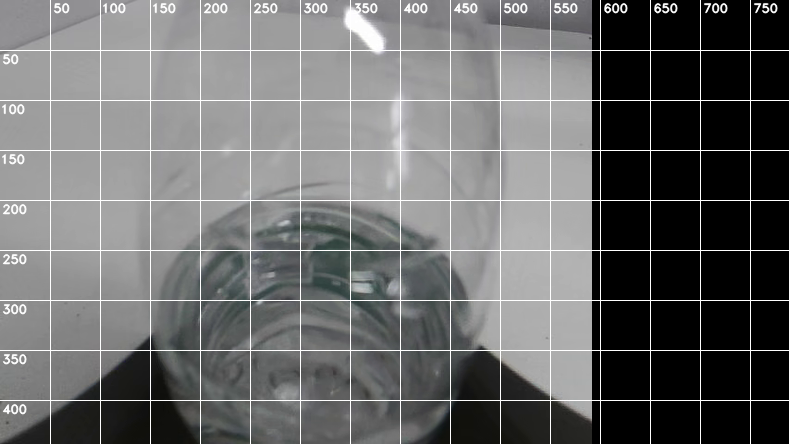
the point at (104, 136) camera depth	0.280 m
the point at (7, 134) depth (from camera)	0.276 m
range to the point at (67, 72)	0.358 m
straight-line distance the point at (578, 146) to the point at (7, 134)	0.347 m
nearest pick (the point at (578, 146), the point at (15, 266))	The point at (15, 266)
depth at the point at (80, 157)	0.259 m
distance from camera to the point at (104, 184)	0.240 m
